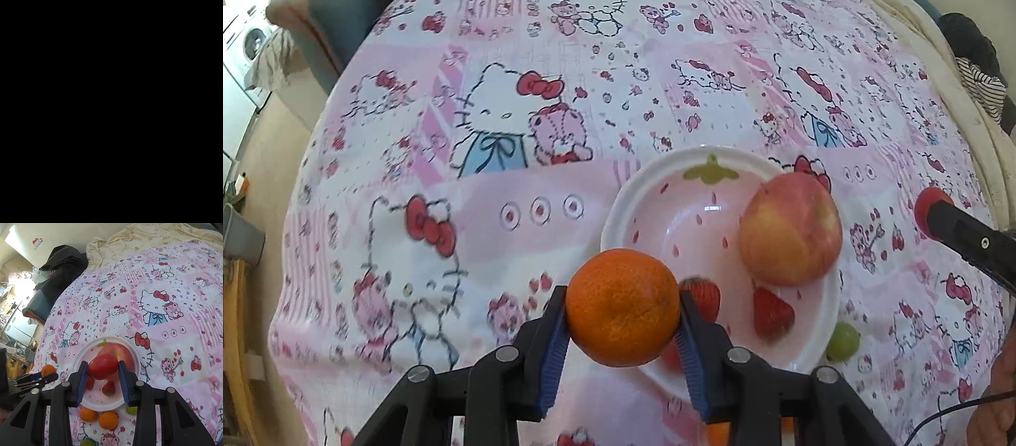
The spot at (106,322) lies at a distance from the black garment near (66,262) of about 0.968 m.
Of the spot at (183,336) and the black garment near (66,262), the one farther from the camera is the black garment near (66,262).
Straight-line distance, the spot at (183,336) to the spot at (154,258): 0.426 m.
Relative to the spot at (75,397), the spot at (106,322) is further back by 0.271 m.
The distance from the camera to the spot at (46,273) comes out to 0.863 m.
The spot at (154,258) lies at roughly 0.390 m from the camera.
